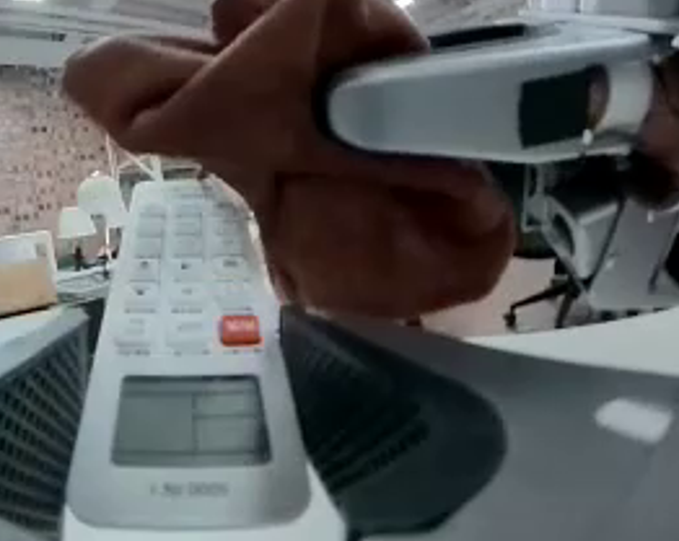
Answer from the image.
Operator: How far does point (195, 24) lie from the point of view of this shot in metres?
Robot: roughly 3.24m
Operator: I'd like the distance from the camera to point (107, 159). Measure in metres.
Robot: roughly 2.62m
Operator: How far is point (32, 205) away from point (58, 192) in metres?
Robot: roughly 0.23m
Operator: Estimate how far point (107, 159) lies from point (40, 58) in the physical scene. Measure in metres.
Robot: roughly 1.01m
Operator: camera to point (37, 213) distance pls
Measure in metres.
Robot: roughly 2.17m
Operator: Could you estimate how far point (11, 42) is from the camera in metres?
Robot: roughly 1.84m
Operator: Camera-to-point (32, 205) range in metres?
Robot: roughly 2.13m
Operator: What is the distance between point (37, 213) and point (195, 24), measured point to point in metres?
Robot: roughly 2.53m
